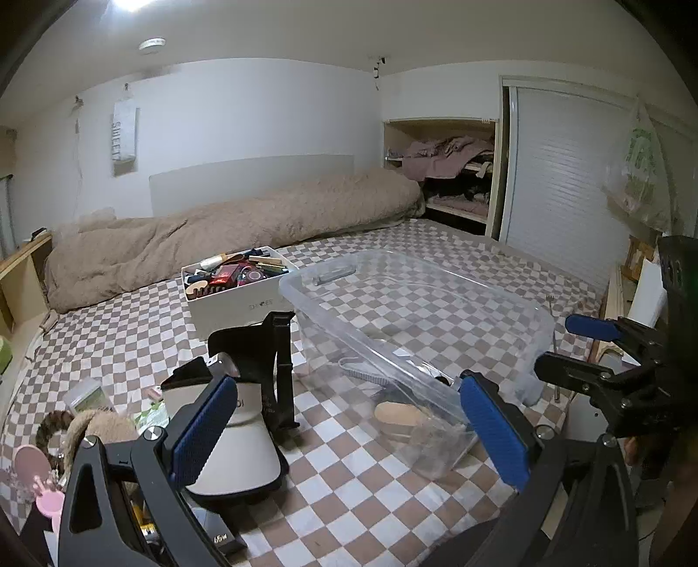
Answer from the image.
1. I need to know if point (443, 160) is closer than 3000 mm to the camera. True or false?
True.
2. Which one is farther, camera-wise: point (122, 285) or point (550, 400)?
point (122, 285)
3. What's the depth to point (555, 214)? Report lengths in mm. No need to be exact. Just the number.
860
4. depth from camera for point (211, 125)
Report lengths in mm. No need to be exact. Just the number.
956
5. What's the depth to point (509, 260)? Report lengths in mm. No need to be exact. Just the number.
975
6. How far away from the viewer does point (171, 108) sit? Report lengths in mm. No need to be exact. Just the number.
792
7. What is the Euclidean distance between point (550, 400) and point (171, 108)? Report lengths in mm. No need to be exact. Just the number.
1653
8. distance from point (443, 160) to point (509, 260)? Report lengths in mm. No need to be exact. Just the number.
655
